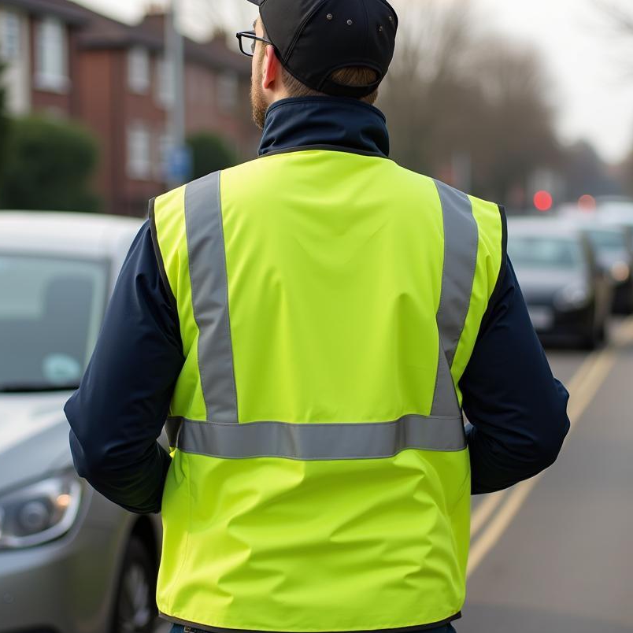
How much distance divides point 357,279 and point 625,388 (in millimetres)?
13015

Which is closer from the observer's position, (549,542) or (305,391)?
(305,391)

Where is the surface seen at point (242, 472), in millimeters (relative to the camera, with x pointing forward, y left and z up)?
(2043, 116, -243)

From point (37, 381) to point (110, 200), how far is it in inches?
1906

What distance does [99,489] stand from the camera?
88.0 inches

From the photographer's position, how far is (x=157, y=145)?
5535cm

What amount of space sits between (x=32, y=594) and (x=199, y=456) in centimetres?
187

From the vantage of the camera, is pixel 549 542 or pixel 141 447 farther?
pixel 549 542

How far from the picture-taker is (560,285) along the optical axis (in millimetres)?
18076

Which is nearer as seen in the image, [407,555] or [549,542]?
[407,555]

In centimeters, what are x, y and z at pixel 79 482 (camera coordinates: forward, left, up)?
(398, 72, -50)

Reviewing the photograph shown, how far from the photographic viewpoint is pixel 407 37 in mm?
73740

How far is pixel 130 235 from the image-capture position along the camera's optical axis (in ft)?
17.8

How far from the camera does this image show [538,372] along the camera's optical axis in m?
2.18

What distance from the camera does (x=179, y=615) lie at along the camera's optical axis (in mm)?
2089

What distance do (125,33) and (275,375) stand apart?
2009 inches

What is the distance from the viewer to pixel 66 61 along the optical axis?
47.8 meters

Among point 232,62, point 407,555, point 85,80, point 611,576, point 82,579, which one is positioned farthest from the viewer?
point 232,62

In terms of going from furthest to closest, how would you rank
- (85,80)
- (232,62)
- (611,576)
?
(232,62) → (85,80) → (611,576)

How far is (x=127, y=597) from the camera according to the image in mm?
4256

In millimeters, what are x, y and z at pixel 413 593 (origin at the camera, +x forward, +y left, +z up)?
(2051, -152, -433)

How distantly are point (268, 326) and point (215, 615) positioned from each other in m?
0.46

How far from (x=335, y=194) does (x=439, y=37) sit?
7509 centimetres
